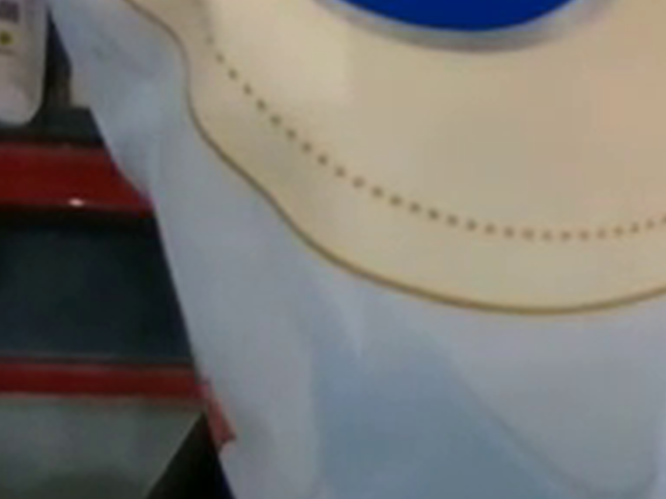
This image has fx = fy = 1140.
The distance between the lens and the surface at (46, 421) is 1.115 m.
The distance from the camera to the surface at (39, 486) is 1.108 m.
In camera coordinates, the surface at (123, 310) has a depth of 1.102 m.
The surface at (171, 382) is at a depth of 1.100 m.
